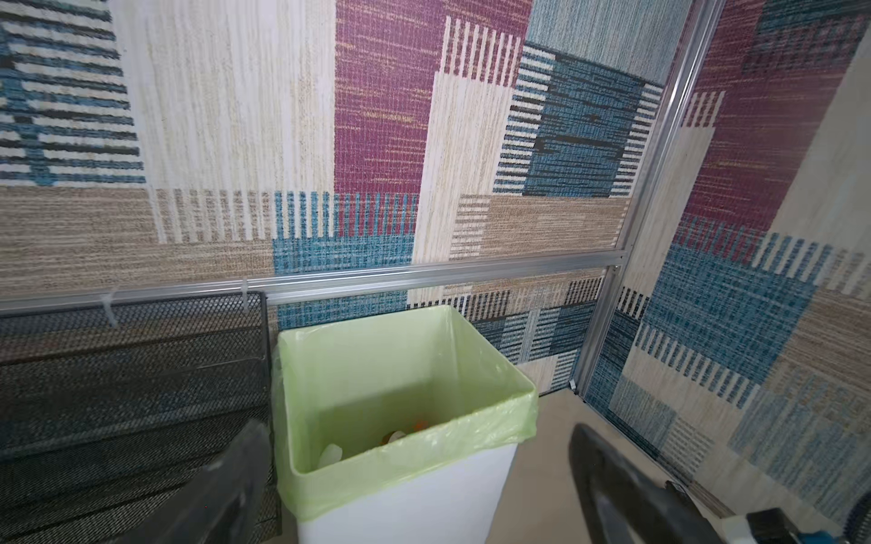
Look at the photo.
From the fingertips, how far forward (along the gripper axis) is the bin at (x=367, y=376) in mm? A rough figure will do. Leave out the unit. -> 314
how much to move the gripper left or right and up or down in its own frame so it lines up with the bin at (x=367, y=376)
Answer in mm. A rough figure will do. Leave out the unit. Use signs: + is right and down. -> -81, 298
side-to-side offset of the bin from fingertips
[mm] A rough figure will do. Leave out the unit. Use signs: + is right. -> -81
